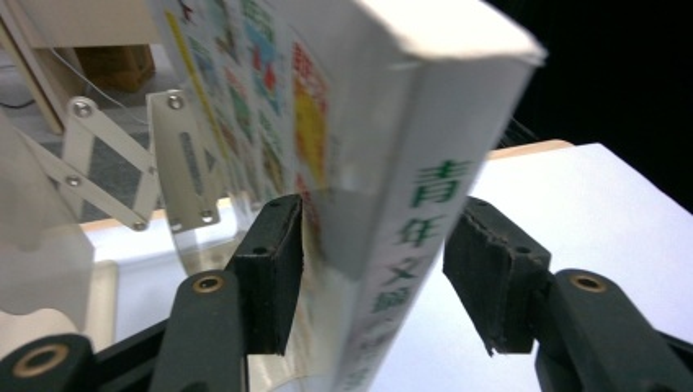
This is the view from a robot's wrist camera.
Prompt: Is the spot at pixel (533, 180) in front of the spot at pixel (234, 236), as seen from the camera? Reply YES or NO.
Response: NO

Prompt: Verify: the spot at pixel (551, 28) has smaller depth from the camera than the spot at pixel (559, 142). Reply YES or NO.
Response: NO

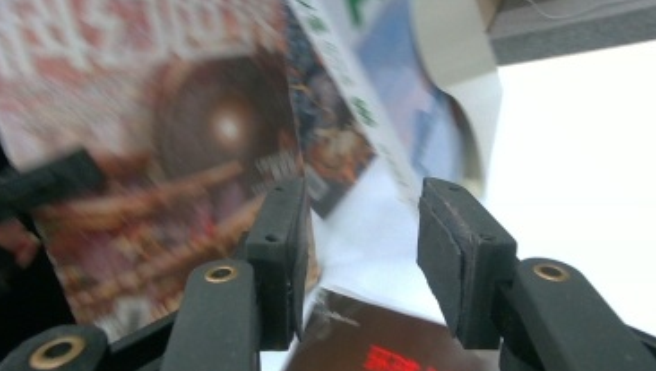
Prompt: Is the spot at pixel (192, 165) in front of the spot at pixel (488, 246), as seen from the camera? Reply YES or NO.
Response: NO

Prompt: Verify: the spot at pixel (377, 294) has smaller depth from the camera than the spot at pixel (436, 345). Reply YES or NO.
Response: NO

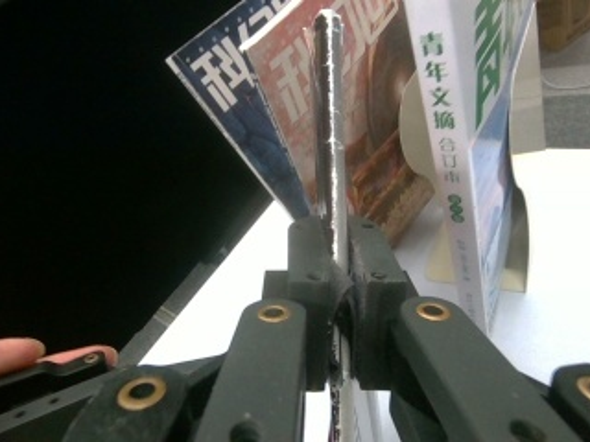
Prompt: Is the spot at pixel (177, 207) in front of the spot at pixel (364, 214), as seen from the camera? Reply YES or NO.
Response: NO

Prompt: Verify: the spot at pixel (542, 164) has smaller depth from the camera than the spot at pixel (165, 126). Reply YES or NO.
Response: YES

